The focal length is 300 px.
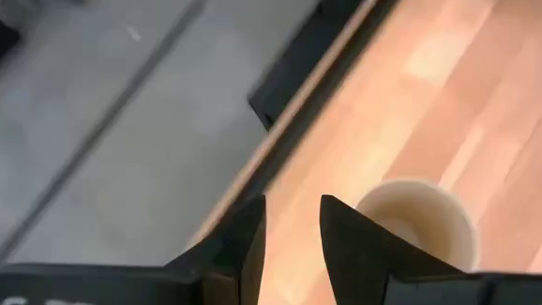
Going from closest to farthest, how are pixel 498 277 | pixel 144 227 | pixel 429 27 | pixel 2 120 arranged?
pixel 498 277
pixel 429 27
pixel 144 227
pixel 2 120

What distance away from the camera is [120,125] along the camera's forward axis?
146.3 cm

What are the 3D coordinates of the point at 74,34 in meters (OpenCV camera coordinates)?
(-1.180, -0.709, 1.782)

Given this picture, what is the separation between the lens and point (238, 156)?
1244 millimetres

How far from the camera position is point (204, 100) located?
1383 mm

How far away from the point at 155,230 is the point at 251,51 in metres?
0.897

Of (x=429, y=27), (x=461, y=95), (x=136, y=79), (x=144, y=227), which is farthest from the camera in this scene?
(x=136, y=79)

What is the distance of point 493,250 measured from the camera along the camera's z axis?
281mm

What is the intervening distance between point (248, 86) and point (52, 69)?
48.88 inches

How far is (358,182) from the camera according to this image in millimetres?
331

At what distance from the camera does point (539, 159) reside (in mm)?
297

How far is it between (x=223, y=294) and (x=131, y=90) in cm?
166.5

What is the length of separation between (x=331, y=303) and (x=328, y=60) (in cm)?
27.1

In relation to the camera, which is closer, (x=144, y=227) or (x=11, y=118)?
(x=144, y=227)

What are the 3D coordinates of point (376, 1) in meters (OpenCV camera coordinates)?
(0.134, -0.192, 0.388)

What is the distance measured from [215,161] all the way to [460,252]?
44.00 inches

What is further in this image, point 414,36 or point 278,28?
point 278,28

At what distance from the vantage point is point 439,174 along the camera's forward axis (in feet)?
1.031

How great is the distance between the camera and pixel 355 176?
33.4 cm

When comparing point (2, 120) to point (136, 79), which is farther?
point (2, 120)

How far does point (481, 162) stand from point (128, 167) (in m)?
1.370

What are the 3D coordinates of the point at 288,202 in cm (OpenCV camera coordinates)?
(1.9, 5.6, 34.3)

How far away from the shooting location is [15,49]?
5.803 ft
